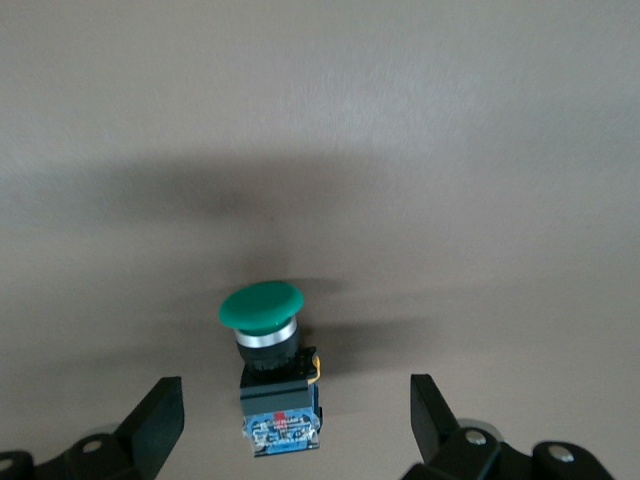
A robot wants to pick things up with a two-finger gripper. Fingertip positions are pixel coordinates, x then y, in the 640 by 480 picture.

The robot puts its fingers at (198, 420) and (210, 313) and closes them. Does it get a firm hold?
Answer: No

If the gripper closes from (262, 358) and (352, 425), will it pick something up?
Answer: No

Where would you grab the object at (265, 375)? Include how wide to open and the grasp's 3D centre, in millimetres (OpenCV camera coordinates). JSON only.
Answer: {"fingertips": [[222, 368], [340, 351]], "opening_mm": 60, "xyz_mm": [-21, 59, 194]}

